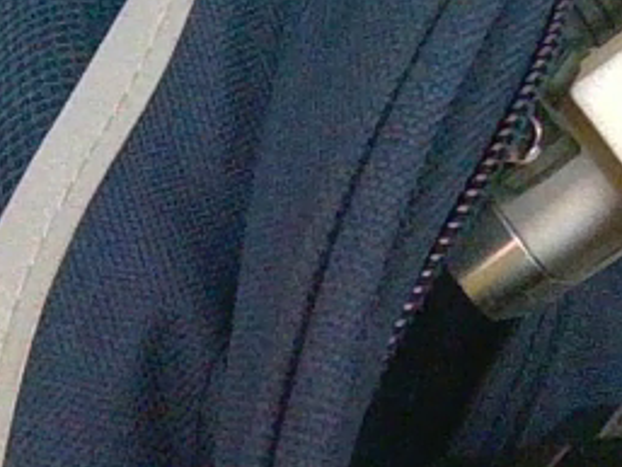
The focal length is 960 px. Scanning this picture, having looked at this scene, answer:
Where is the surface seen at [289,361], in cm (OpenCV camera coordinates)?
(-0.2, 1.1, 7.8)

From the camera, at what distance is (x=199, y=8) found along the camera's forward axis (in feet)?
0.48

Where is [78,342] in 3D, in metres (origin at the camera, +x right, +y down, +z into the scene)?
(-0.033, 0.015, 0.133)

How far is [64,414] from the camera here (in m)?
0.13

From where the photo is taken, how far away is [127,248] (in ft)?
0.45

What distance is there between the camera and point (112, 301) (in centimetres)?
13.5

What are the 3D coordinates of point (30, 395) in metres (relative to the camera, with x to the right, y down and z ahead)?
(-0.040, 0.023, 0.130)

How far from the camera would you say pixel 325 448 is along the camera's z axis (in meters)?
0.07

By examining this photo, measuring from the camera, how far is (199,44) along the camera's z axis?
0.15m

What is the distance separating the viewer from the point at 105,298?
0.14m

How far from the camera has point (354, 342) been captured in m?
0.08

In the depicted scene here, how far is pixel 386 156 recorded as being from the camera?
0.08m
